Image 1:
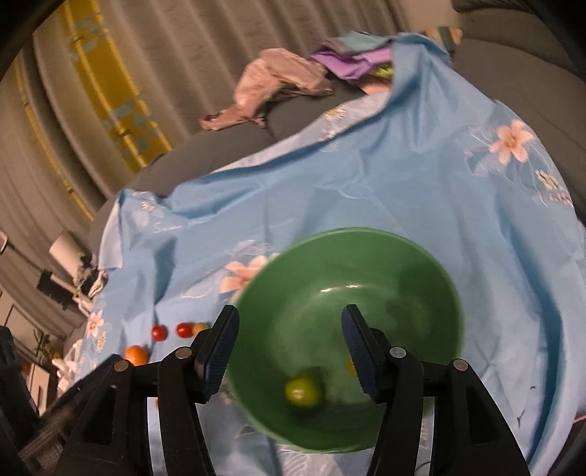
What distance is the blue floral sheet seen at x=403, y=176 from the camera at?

15.2 in.

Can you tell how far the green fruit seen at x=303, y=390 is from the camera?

6.8 in.

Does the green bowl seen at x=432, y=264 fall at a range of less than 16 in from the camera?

Yes.

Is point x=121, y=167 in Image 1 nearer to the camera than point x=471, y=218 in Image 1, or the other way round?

Point x=471, y=218 in Image 1.

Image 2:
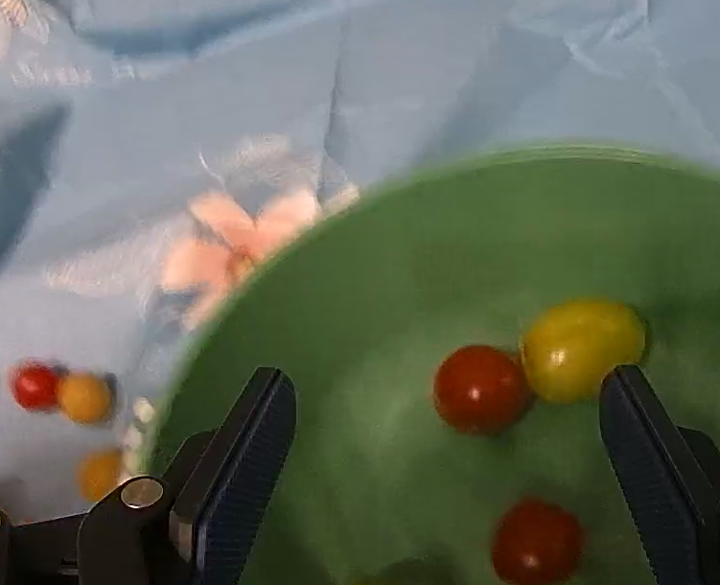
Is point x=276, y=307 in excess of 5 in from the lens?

Yes.

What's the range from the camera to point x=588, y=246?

7.3 in.

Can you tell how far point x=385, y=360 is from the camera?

7.7 in.

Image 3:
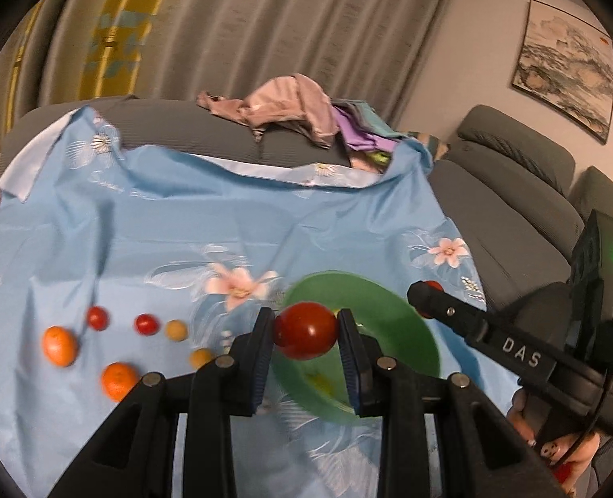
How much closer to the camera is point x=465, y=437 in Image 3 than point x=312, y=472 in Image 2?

6.1 in.

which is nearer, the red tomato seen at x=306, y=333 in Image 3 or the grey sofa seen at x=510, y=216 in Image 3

The red tomato.

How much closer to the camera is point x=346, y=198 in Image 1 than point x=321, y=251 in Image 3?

4.5 in.

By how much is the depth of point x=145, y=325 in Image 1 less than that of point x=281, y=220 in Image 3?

7.9 in.

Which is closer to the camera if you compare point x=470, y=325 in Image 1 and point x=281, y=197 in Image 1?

Point x=470, y=325 in Image 1.

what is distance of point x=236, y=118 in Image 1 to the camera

20.5 in.

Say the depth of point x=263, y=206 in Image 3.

22.6 in.

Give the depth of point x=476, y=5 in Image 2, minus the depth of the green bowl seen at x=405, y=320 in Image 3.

3.6 in.

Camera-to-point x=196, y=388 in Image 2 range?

6.3 in.

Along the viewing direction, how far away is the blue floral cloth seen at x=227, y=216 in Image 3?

19.2 in.

